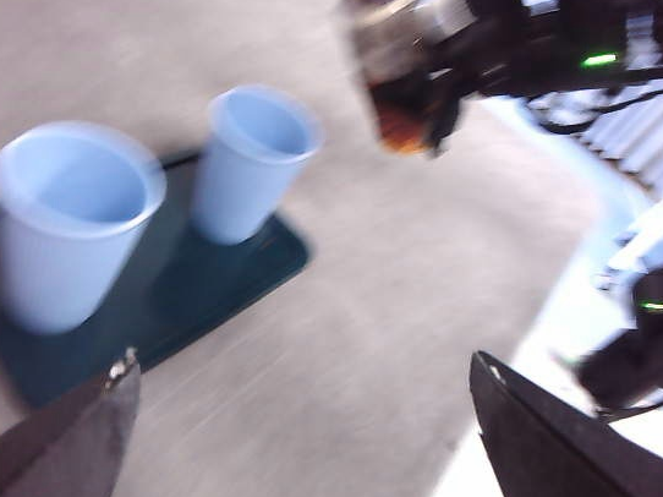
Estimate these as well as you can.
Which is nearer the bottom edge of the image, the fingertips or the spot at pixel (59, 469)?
The spot at pixel (59, 469).
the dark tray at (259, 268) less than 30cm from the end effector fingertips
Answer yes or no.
No.
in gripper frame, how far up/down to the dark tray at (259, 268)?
Down by 12.5cm.
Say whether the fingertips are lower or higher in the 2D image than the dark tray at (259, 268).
Lower.
